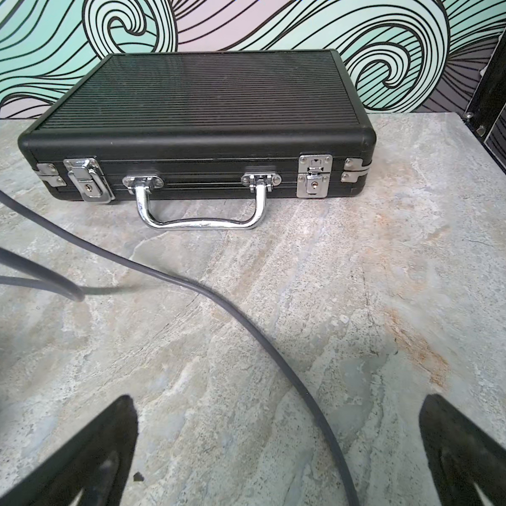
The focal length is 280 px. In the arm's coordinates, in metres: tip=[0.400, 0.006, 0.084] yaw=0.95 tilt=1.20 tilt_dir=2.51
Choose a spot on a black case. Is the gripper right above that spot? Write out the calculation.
Black case: pixel (193, 118)
Going straight down, the gripper lands at: (270, 456)
Gap right in the picture ≈ -0.072 m
Gap up in the picture ≈ 0.225 m
Picture right, in the arm's axes = (cos(yaw), sin(yaw)) = (cos(0.95), sin(0.95)) = (0.582, 0.813)
Picture up, in the arm's axes = (-sin(yaw), cos(yaw)) = (-0.813, 0.582)
Move = gap right * picture right + gap up * picture up = -0.072 * (0.582, 0.813) + 0.225 * (-0.813, 0.582) = (-0.225, 0.072) m
Target = tip + move = (0.400, 0.006) + (-0.225, 0.072) = (0.175, 0.078) m
Distance to move = sqrt((-0.225)^2 + 0.072^2) = 0.236 m
Lined up (within 0.02 m)? 0.236 >= 0.02, so no
